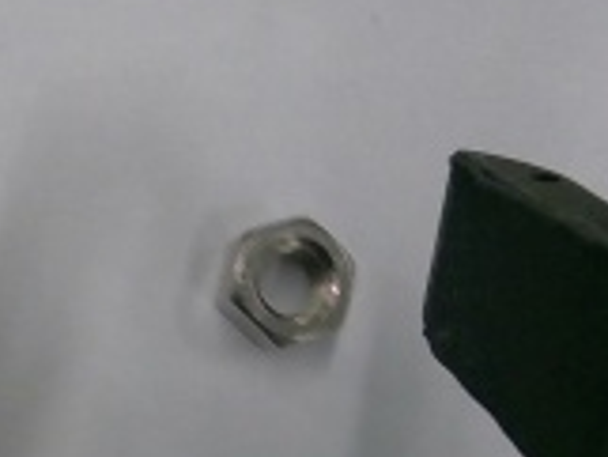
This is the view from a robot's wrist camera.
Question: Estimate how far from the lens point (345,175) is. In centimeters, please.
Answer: Maybe 16.5cm.

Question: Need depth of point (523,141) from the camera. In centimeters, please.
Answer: I'd estimate 17.8cm.

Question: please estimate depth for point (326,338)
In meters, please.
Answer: The depth is 0.158m.

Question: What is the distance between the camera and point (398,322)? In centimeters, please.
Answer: The depth is 16.3cm.

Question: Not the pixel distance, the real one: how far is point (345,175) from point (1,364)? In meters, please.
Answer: Looks like 0.074m.

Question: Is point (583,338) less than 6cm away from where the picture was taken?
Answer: No

